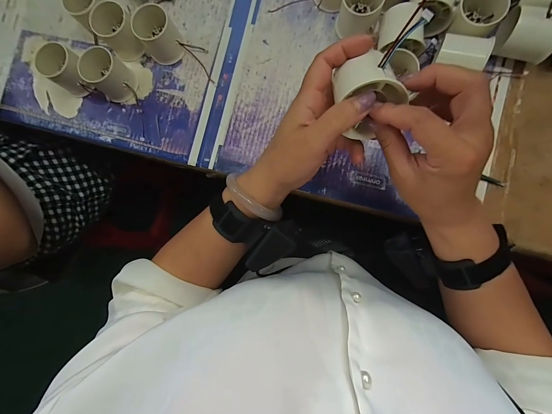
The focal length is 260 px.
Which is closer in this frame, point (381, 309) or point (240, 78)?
point (381, 309)

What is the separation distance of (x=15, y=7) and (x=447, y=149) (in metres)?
0.660

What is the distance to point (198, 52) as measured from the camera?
1.250 ft

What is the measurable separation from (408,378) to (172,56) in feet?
1.521

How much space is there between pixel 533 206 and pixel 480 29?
0.224 meters

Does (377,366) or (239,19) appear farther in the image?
(239,19)

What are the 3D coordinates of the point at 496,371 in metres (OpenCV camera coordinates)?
(0.211, 0.157, 0.248)

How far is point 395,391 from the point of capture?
0.566ft

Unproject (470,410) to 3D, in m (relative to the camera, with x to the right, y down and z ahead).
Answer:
(0.126, 0.132, 0.169)

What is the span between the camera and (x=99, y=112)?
39.7cm

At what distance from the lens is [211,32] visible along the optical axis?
1.255 ft

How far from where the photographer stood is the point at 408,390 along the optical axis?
173 mm

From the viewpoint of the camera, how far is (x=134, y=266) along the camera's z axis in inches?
11.55

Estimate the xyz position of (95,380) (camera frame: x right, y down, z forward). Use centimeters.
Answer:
(-10.8, 10.4, 15.6)

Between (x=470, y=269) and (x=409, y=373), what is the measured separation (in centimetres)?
12.2

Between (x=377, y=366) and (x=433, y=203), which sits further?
(x=433, y=203)

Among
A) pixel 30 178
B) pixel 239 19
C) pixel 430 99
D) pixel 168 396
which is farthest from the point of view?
pixel 30 178

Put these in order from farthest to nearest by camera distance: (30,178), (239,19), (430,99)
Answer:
(30,178) > (239,19) > (430,99)

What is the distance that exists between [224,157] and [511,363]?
1.289 feet

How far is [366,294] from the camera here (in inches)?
9.61

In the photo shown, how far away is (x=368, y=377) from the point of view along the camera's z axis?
0.566 ft

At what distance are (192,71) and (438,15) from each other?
1.104ft

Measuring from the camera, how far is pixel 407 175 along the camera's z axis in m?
0.212
